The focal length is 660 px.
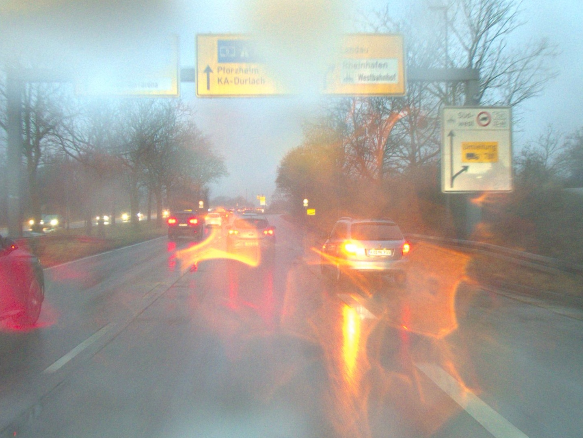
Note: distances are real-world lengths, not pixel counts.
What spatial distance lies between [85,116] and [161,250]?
4.81 m

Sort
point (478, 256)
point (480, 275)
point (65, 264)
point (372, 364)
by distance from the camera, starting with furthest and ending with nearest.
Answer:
point (65, 264) > point (478, 256) > point (480, 275) > point (372, 364)

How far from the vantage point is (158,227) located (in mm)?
21394

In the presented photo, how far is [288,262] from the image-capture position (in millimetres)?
21888

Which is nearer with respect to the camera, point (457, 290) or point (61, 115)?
point (457, 290)

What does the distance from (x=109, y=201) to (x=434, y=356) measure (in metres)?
11.7

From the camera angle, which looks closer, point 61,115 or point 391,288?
point 391,288

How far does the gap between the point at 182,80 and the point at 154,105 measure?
3.91 ft

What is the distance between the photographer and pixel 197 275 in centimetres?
2145

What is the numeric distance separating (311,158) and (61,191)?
26.9ft

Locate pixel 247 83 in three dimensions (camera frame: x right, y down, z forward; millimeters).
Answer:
(-1432, -4177, 21248)

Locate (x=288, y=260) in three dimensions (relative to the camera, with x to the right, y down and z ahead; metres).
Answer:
(-0.10, 1.31, 21.80)

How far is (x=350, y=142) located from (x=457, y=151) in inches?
142

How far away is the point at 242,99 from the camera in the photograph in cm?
2129

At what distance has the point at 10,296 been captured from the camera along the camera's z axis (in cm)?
822

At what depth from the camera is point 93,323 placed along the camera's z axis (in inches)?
823

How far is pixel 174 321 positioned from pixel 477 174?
432 inches

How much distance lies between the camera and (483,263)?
1736 cm

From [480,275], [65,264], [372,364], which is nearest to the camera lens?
[372,364]

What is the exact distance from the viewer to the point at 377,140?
21.9 metres

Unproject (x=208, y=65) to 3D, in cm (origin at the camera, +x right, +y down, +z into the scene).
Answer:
(-270, -475, 2117)

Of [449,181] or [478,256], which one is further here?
[449,181]

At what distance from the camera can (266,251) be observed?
22.6 meters
